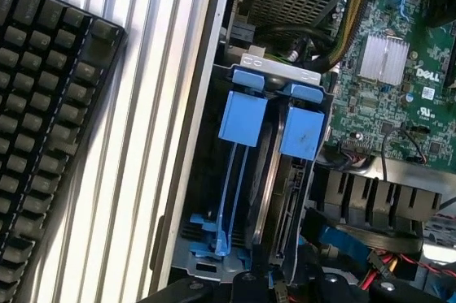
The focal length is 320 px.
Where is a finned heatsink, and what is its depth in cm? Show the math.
Position in the image: (384, 60)
Endpoints: (378, 81), (389, 36)
Size in pixels = sqrt((389 - 378)^2 + (81 - 36)^2) = 46 px
Real size ≈ 4.4 cm
Depth = focal length * real size / size in pixels = 320 * 4.4 / 46 = 30.6 cm
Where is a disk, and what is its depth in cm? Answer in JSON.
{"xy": [286, 186], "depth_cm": 18.5}
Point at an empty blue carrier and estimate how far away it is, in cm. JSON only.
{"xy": [243, 117], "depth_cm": 17.1}
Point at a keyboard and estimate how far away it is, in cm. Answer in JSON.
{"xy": [49, 121], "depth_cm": 28.2}
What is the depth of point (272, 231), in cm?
18.5
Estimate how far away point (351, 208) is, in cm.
25.0
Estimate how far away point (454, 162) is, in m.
0.342
